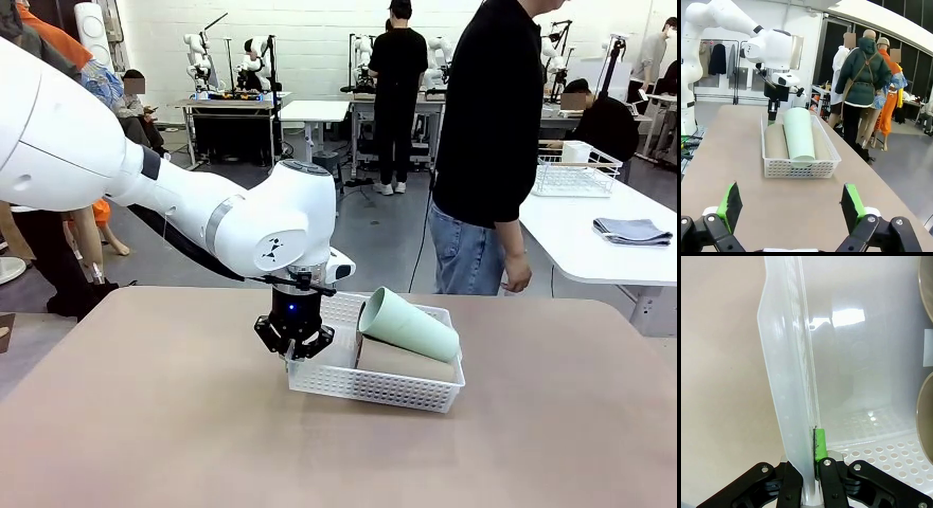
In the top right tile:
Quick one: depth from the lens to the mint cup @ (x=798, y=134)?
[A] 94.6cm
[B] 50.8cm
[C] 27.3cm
[B]
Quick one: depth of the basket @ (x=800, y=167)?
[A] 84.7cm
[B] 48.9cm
[B]
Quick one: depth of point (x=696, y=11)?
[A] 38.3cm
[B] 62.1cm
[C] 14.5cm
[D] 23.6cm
[B]
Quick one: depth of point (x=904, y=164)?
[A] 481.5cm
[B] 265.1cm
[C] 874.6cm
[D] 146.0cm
[B]
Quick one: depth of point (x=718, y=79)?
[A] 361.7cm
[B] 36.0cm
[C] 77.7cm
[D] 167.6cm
[A]
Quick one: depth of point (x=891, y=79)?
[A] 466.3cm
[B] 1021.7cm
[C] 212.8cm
[C]
